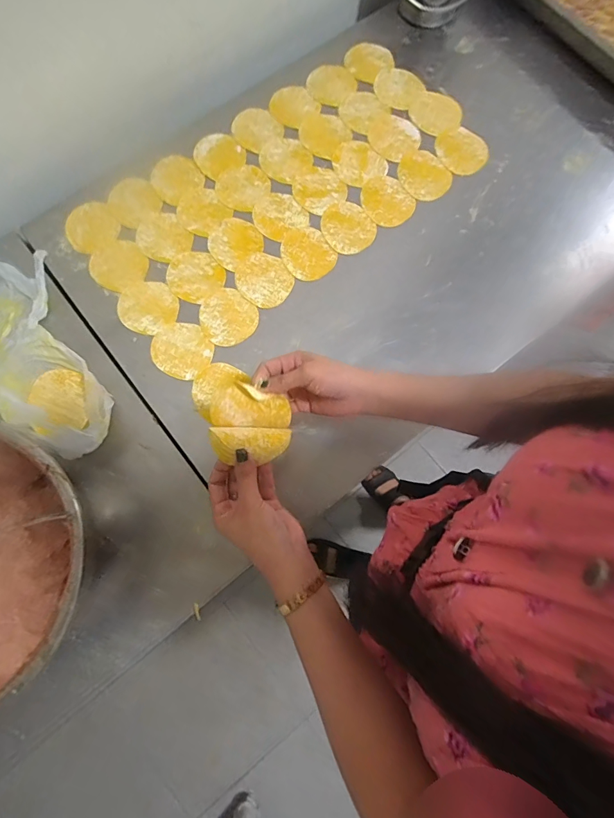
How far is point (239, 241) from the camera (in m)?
0.610
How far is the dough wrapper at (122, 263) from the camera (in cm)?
59.9
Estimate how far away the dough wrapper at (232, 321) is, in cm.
58.5
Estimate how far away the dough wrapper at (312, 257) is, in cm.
60.9
